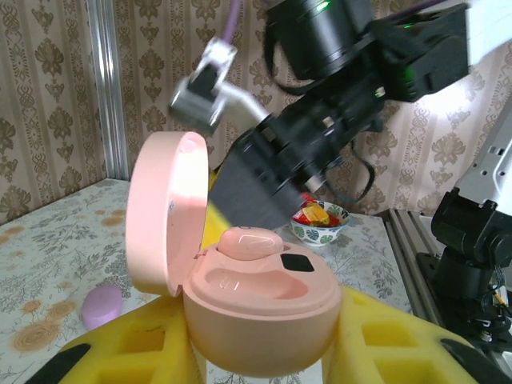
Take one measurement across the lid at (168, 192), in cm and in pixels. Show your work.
Actual size ≈ 3.6 cm
Opposite edges: (158, 294), (174, 132)
Apparent size = √((174 − 158)² + (294 − 132)²) = 163 px
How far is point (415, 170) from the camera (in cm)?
70.5
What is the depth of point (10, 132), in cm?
57.9
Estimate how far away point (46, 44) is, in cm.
62.8
